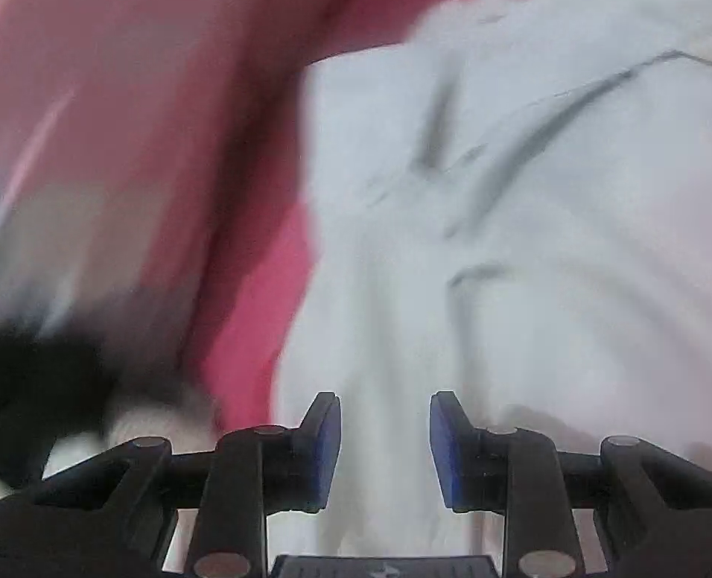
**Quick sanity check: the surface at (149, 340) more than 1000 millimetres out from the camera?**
No.

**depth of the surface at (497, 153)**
201 millimetres.

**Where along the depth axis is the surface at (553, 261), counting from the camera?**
173 millimetres.

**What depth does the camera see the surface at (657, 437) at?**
131 millimetres.

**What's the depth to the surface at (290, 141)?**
409 millimetres.

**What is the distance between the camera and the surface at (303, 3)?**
362 millimetres.

